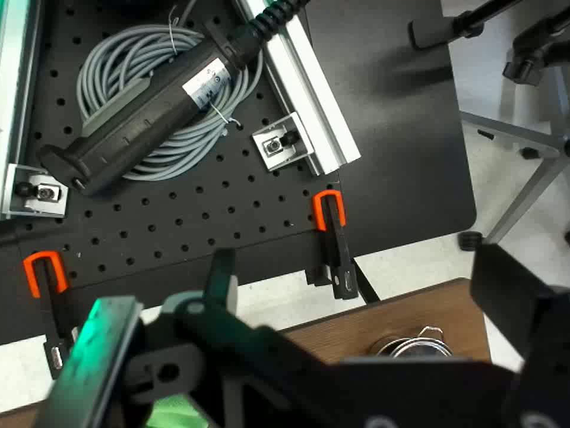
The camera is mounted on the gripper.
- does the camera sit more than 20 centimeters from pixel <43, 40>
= Yes
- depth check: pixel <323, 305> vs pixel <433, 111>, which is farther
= pixel <323, 305>
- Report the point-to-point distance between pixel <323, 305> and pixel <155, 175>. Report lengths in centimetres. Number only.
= 92.3
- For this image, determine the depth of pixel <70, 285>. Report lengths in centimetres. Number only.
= 39.0
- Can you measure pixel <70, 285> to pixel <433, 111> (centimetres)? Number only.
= 39.6
